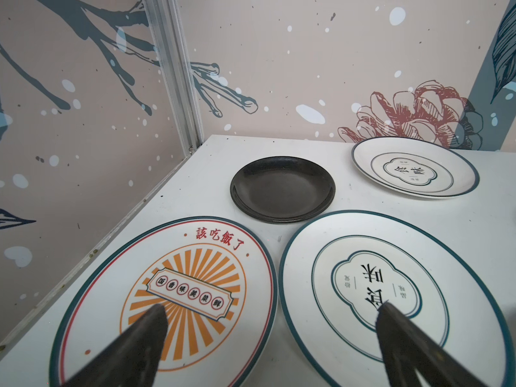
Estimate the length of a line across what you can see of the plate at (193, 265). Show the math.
Physical size ~ 18.0 cm
Edge pixels: (72, 300), (276, 302)
Apparent size = sqrt((276 - 72)**2 + (302 - 300)**2) = 204 px
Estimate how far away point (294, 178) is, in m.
0.346
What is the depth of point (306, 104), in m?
0.449
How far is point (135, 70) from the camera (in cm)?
36.4
